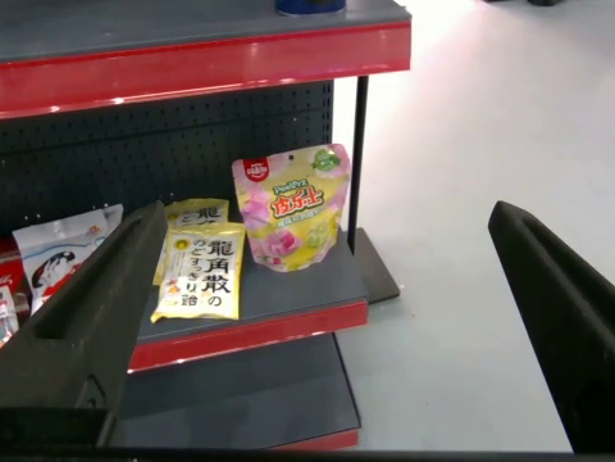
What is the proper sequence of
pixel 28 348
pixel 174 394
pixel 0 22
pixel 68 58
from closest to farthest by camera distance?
pixel 28 348
pixel 68 58
pixel 0 22
pixel 174 394

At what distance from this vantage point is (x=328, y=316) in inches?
25.87

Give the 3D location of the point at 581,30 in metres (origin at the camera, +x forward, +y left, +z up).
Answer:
(2.589, -1.645, 1.208)

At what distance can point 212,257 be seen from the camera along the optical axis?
69.6 centimetres

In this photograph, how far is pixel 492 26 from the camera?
2569mm

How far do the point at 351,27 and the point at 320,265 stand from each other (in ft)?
1.40

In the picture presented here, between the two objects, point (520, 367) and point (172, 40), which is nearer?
point (172, 40)

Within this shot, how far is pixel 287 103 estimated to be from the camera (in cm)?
74.7

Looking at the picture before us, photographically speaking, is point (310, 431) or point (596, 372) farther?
point (310, 431)

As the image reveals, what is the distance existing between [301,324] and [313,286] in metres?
0.06

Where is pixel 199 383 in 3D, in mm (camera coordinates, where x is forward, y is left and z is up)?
(990, 255, -360)

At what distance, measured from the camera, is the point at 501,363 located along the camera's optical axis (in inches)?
45.46

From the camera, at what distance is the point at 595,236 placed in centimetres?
149.4

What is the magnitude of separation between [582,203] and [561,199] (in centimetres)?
7.1

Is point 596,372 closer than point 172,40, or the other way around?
point 596,372

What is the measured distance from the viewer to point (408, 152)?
1762 millimetres

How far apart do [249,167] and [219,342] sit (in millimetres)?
264

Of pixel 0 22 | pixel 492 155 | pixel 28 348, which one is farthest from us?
pixel 492 155

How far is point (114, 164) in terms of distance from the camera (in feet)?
2.43

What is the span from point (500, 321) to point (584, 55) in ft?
6.32

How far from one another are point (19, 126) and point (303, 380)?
2.520ft

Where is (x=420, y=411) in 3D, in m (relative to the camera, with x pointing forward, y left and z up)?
(1.059, -0.283, -0.449)

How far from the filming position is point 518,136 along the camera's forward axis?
186.3cm
